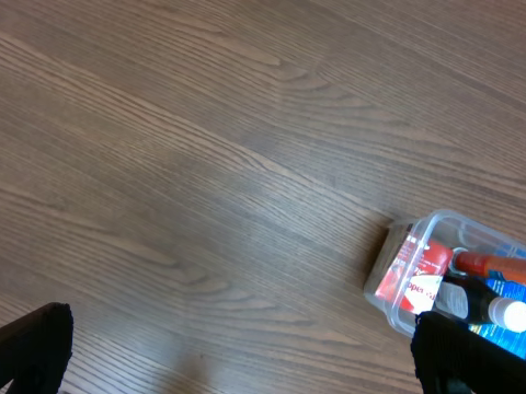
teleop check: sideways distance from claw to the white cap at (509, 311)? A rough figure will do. From here, 0.26m right.
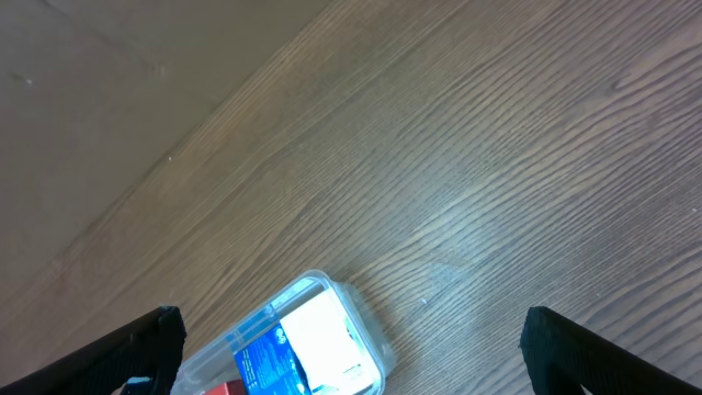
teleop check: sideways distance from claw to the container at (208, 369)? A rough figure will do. From here, 0.18m left.
